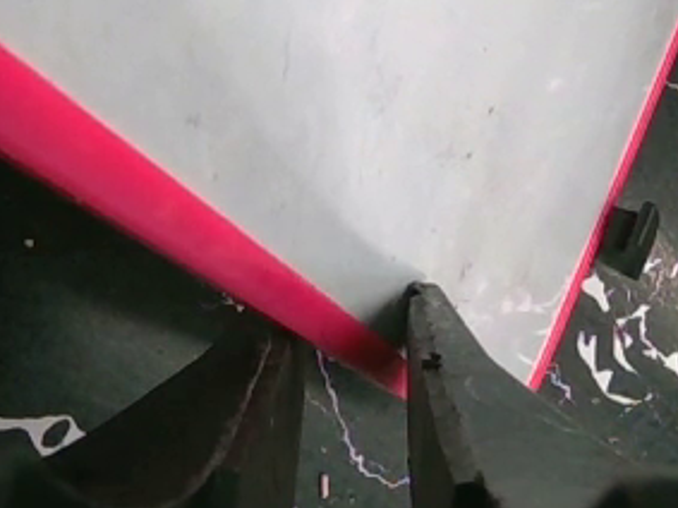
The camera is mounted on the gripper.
### Which one is more in the foreground, the spot at x=238, y=200 or the spot at x=607, y=422?
the spot at x=238, y=200

### What's the depth of the spot at x=195, y=176 in this frame? (in inches)
3.5 inches

### Checking: how far is the spot at x=362, y=75 from the spot at x=195, y=176? (in inches)
1.2 inches

### The spot at x=339, y=25 — depth? (in inches)
4.1 inches

### Give me the range from the camera to the spot at x=362, y=75. (in inches)
4.4 inches

